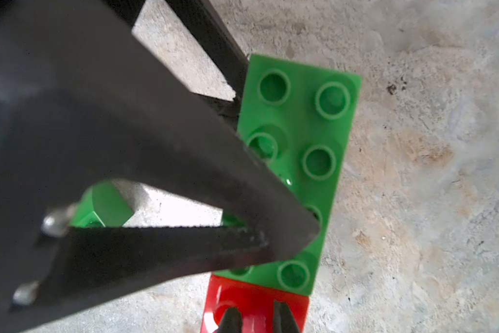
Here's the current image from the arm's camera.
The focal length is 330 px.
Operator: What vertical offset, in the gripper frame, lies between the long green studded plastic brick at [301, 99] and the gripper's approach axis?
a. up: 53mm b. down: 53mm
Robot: a. up: 53mm
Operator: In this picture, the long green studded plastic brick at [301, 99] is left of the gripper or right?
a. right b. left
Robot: a. right
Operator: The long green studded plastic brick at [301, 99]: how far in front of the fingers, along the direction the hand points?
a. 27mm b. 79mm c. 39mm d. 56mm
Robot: a. 27mm
